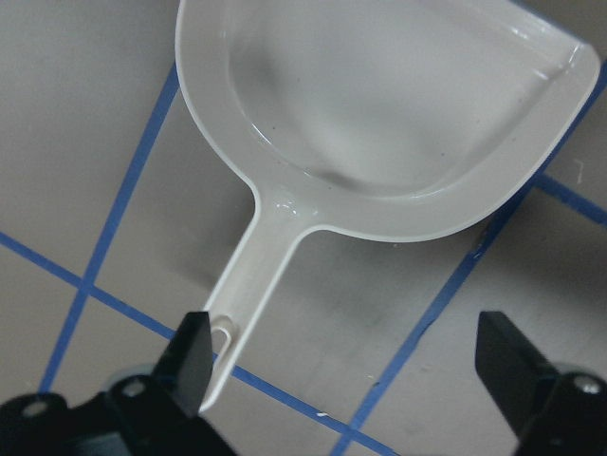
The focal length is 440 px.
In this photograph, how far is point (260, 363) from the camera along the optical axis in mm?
328

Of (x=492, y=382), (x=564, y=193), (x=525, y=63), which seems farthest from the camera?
(x=564, y=193)

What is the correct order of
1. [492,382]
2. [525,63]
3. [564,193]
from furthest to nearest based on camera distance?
[564,193] > [525,63] > [492,382]

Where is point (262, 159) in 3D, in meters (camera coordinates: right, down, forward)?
(-0.030, -0.045, 0.287)

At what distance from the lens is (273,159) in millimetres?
292

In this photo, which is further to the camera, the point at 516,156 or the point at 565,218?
the point at 565,218

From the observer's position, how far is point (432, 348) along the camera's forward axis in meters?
0.314

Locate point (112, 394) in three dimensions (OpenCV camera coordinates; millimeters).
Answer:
(-43, 37, 96)

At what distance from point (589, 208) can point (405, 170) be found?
124mm

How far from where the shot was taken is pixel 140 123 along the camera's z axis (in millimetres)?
318

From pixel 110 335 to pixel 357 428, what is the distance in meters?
0.203

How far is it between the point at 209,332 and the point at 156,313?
0.713 feet

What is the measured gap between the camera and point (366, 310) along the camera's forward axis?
31.5 centimetres

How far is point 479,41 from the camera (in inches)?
10.64

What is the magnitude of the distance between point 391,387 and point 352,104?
0.665ft

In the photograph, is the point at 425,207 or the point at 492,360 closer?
the point at 492,360

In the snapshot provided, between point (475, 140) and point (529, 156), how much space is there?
3.3 cm

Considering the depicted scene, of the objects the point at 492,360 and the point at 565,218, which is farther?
the point at 565,218

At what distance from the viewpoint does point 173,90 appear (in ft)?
1.011

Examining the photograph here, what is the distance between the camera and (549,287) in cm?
30.1

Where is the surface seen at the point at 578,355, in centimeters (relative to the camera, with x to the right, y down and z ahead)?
(18.9, 9.0, 30.6)

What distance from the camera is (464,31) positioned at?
0.270 metres

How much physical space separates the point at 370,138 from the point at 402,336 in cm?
14.2
